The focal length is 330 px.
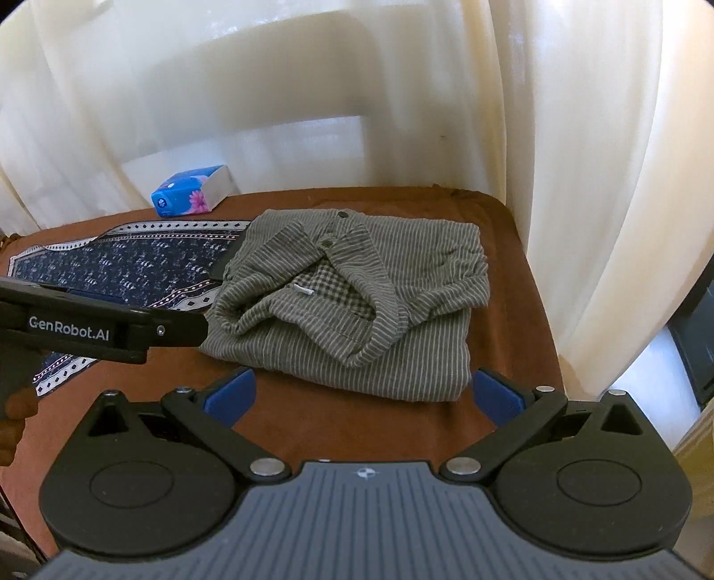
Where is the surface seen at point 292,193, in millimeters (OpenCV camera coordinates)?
(-113, -174, 538)

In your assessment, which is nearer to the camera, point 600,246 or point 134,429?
point 134,429

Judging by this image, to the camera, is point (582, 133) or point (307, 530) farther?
point (582, 133)

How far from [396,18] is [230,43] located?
0.917 ft

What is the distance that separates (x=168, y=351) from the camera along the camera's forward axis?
12.40 inches

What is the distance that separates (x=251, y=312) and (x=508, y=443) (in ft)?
0.740

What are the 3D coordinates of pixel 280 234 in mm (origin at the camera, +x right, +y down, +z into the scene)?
(-73, -57, 296)

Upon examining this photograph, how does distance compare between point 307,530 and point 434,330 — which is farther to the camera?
point 434,330

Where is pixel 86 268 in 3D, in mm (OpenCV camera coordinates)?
(-525, -53, 479)

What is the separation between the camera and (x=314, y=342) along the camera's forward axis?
25.0 centimetres

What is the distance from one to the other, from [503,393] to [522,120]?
0.415 metres

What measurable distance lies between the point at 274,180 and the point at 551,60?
51.3 cm

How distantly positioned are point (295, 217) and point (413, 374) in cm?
19.4

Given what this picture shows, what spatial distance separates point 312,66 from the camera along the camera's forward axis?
0.437m

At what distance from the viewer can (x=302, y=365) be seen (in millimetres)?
252

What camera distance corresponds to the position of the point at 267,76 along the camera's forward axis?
18.01 inches

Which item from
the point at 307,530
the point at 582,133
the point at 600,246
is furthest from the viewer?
the point at 600,246

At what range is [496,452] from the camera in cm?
6.1

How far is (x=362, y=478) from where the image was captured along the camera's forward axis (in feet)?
0.180

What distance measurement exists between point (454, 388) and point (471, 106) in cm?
43.1

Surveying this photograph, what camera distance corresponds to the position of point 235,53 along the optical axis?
0.427 m

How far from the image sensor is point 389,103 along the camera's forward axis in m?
0.465

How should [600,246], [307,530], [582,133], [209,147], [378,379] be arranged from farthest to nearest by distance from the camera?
1. [209,147]
2. [600,246]
3. [582,133]
4. [378,379]
5. [307,530]
